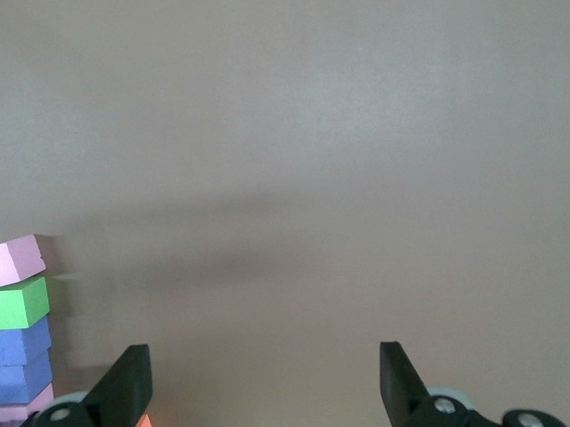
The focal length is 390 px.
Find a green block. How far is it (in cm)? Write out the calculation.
Pixel: (15, 305)
Opposite edges: (13, 285), (21, 327)
Size in the image = √((21 − 13)² + (327 − 285)²) = 43 px
Physical size ≈ 6.5 cm
Depth = focal length × physical size ÷ size in the image = 390 × 6.5 ÷ 43 = 59.0 cm
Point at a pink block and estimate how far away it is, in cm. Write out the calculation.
Pixel: (0, 265)
Opposite edges: (1, 244), (13, 283)
Size in the image = √((13 − 1)² + (283 − 244)²) = 41 px
Physical size ≈ 5.8 cm
Depth = focal length × physical size ÷ size in the image = 390 × 5.8 ÷ 41 = 55.2 cm
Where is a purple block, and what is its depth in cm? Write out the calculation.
Pixel: (18, 345)
Opposite edges: (14, 329), (23, 365)
Size in the image = √((23 − 14)² + (365 − 329)²) = 37 px
Physical size ≈ 5.7 cm
Depth = focal length × physical size ÷ size in the image = 390 × 5.7 ÷ 37 = 60.1 cm
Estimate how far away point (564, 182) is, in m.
0.592
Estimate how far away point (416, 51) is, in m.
0.566
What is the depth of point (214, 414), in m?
0.661
